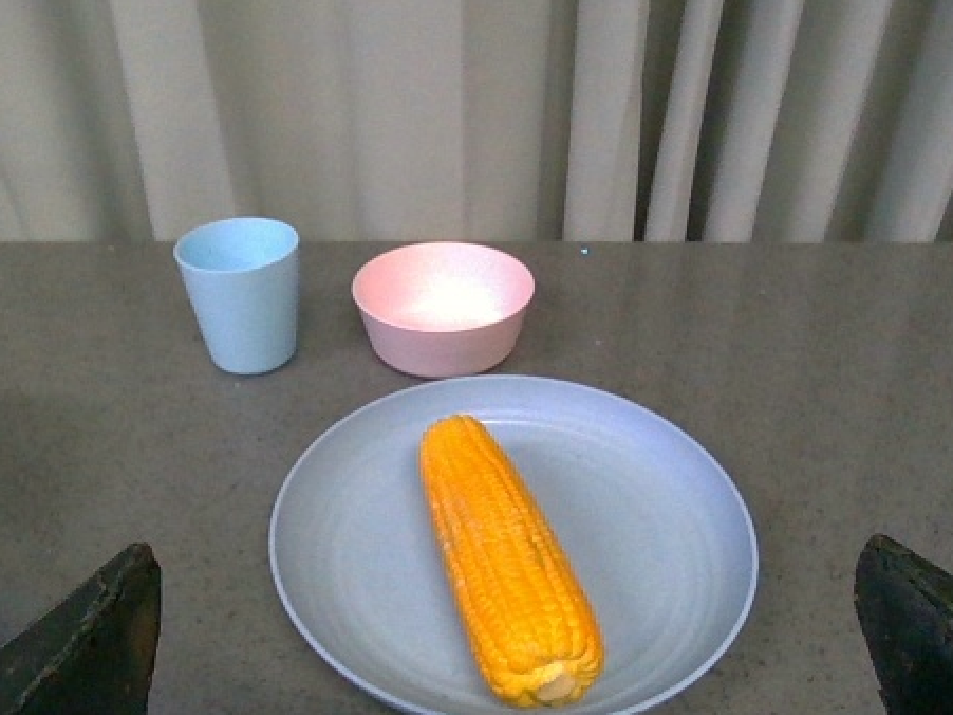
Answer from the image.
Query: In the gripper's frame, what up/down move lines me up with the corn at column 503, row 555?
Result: 17.7 centimetres down
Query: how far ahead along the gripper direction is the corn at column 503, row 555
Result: 19.6 centimetres
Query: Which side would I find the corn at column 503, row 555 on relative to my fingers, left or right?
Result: right
